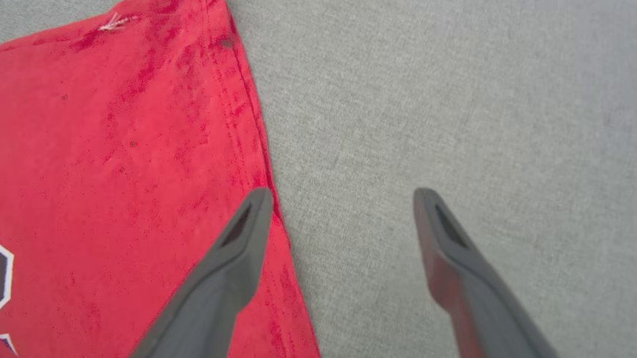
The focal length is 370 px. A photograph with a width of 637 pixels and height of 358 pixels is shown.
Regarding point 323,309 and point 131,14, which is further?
point 131,14

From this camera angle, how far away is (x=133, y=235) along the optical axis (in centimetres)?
20.7

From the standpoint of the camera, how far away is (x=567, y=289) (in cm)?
19.8

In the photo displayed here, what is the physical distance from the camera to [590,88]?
0.796 ft

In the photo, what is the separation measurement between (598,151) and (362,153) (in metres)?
0.157

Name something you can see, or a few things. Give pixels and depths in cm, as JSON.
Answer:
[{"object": "hem", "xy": [239, 94], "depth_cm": 23.2}]

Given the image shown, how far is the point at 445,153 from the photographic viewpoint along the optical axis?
0.223 metres

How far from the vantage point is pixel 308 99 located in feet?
0.770

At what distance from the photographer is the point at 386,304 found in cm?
19.7

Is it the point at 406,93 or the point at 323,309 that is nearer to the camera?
the point at 323,309

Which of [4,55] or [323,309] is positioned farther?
[4,55]

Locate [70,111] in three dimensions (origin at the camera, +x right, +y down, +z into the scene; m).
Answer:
(-0.155, -0.042, 0.232)

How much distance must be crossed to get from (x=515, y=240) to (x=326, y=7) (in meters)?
0.203

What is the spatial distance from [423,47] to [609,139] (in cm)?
14.0

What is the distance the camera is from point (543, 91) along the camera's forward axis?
0.240m

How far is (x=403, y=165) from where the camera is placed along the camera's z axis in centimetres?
22.0

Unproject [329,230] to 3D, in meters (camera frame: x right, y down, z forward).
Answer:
(0.006, 0.029, 0.208)

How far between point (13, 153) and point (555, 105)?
350 mm
